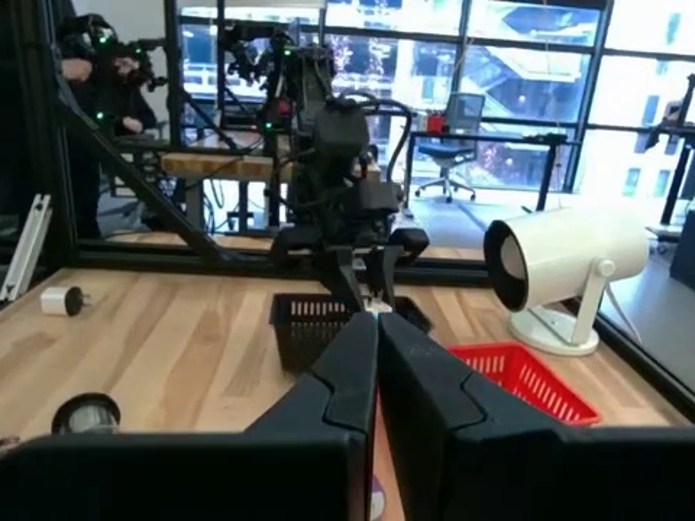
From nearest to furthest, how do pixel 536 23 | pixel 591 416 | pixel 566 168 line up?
pixel 591 416 < pixel 536 23 < pixel 566 168

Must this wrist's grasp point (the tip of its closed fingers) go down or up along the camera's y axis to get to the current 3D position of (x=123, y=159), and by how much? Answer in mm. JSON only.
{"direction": "up", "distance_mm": 154}

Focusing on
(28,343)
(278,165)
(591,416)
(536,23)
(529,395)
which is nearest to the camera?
(591,416)

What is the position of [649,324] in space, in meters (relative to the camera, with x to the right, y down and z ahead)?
(1.571, 0.336, 2.469)

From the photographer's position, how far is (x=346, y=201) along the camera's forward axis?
502 mm

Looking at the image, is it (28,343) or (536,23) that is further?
(536,23)

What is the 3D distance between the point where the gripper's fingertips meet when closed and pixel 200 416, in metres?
0.341

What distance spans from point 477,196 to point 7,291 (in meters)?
4.235

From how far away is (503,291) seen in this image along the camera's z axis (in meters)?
0.567

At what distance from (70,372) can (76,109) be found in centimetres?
36.1

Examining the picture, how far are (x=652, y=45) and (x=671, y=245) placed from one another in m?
1.856

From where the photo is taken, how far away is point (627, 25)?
4.071 metres

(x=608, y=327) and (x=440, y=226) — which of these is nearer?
(x=608, y=327)

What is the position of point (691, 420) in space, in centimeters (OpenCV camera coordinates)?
(31.9, 14.8, 44.0)

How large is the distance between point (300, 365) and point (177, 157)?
4.554ft

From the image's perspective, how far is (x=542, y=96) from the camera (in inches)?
167.38

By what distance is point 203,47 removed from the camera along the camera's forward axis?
3416 mm

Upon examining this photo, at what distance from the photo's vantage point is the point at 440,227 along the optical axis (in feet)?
11.487

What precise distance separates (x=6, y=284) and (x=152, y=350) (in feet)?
0.824

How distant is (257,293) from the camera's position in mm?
642

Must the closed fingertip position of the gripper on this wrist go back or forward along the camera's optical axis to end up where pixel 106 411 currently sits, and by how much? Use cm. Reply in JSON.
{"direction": "forward", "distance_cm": 24.2}

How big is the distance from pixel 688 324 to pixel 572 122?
244.9cm

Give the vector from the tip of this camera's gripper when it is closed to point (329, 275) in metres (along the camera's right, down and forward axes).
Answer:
(-0.029, -0.001, 0.402)

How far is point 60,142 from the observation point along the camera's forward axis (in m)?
0.615

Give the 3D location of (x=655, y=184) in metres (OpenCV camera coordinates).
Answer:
(2.639, -0.652, 4.058)

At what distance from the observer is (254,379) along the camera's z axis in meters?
0.455

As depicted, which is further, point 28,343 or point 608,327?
point 608,327
